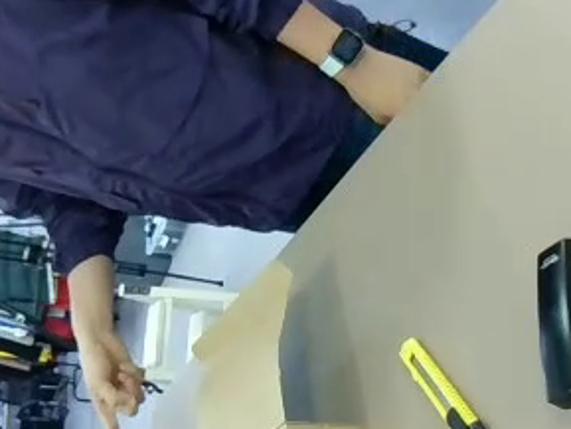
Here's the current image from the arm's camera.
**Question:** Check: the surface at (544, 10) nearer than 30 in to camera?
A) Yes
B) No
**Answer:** A)

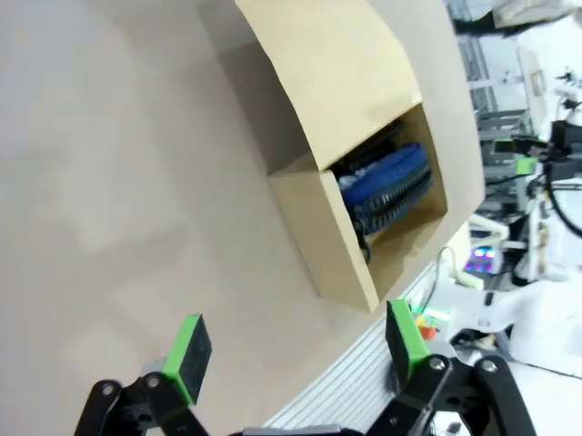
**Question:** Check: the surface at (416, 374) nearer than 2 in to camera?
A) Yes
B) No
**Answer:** B)

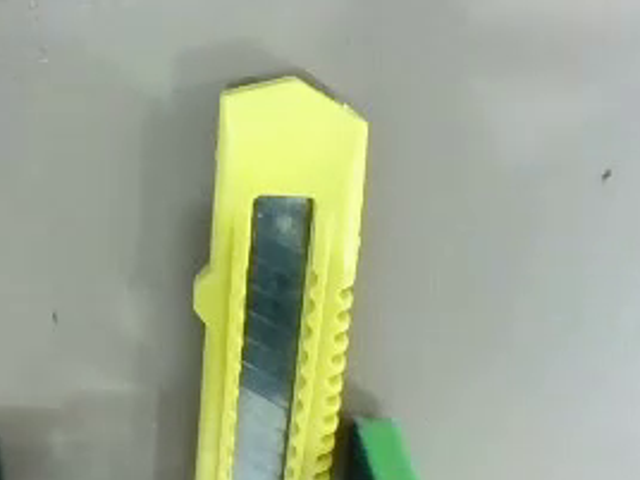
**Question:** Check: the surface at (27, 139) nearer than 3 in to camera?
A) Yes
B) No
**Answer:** B)

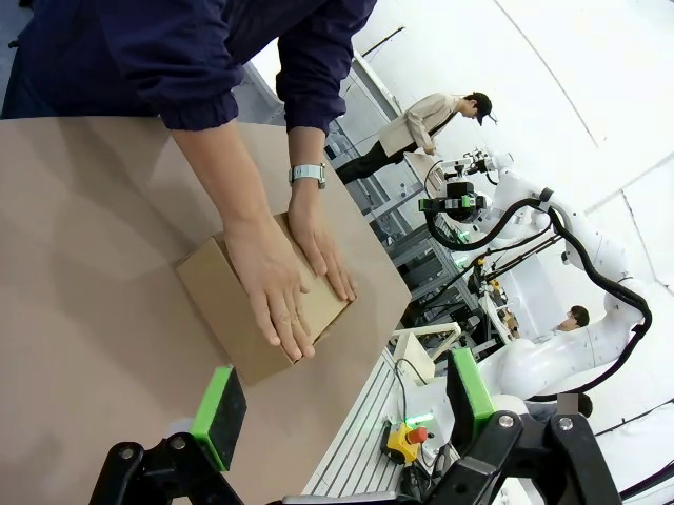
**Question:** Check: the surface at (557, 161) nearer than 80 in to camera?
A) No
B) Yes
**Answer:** A)

